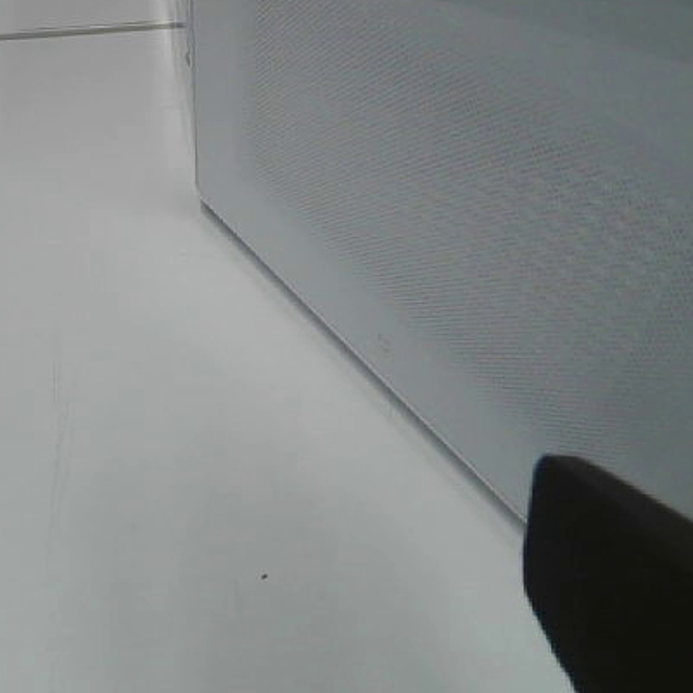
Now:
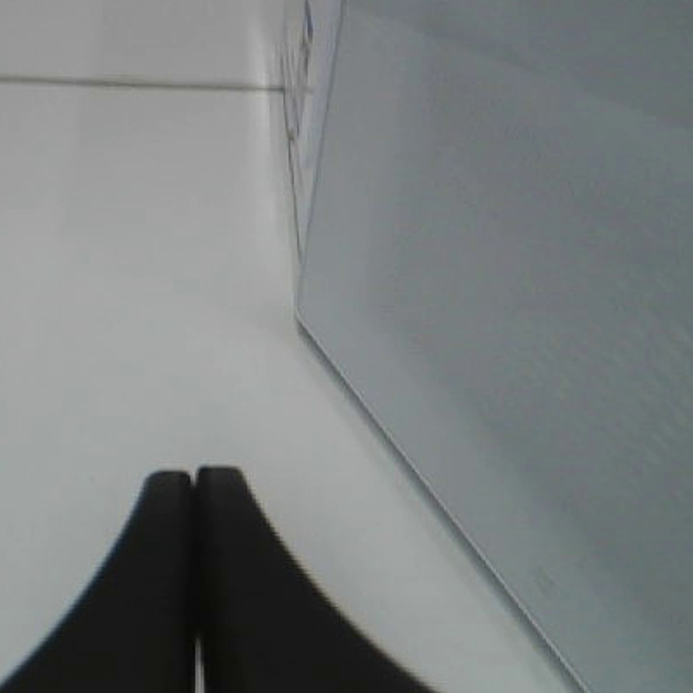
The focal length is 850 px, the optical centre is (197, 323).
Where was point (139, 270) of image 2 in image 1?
[66, 180]
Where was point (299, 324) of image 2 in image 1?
[202, 203]
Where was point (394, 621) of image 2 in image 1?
[285, 403]
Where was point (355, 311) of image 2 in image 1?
[236, 176]
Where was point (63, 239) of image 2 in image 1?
[0, 163]
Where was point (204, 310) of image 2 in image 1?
[124, 204]
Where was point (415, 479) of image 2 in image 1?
[300, 306]
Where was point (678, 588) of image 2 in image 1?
[457, 309]
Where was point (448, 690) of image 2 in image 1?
[326, 442]
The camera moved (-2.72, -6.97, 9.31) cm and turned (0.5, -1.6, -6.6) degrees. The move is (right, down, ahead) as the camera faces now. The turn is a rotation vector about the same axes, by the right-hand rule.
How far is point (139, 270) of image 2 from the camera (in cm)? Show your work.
Same point in image 1: (66, 180)
Lens distortion: small
Without the rotation = (66, 180) rotated by (-0.5, 1.6, 6.6) degrees = (107, 175)
Parallax in y = 175 - 270 = -95 px
Pixels from centre = 175 - 323 = -148 px
Depth = (focal length * move down - pixels from centre * move ahead) / parallax = (850 * (-6.97) - (-148) * 9.31) / (-95) = (-5924.5 - (-1377.88)) / (-95) = -4546.62 / (-95) = 47.9 cm
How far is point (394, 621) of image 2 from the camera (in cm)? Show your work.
Same point in image 1: (285, 403)
Lens distortion: small
Without the rotation = (285, 403) rotated by (-0.5, 1.6, 6.6) degrees = (299, 422)
Parallax in y = 422 - 621 = -199 px
Pixels from centre = 422 - 323 = 99 px
Depth = (focal length * move down - pixels from centre * move ahead) / parallax = (850 * (-6.97) - 99 * 9.31) / (-199) = (-5924.5 - 921.69) / (-199) = -6846.19 / (-199) = 34.4 cm
